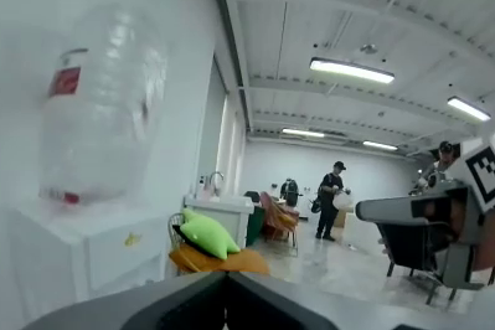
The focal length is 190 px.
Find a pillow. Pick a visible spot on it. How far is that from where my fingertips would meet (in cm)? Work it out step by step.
Where the fingertips would meet: pixel (234, 270), depth: about 11.0 cm
Pillow: pixel (201, 230), depth: about 91.7 cm
Ahead = object depth - fingertip depth = 91.7 - 11.0 = 80.7 cm
Right of the fingertips: about -10.6 cm
Down from the fingertips: about 17.7 cm
Straight-line distance = sqrt(ahead^2 + right^2 + down^2) = sqrt(80.7^2 + (-10.6)^2 + 17.7^2) = 83.3 cm
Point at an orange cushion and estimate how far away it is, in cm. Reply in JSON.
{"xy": [187, 258], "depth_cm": 82.0}
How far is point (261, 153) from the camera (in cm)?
496.8
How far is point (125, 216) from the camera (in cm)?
37.7
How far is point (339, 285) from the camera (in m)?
1.715
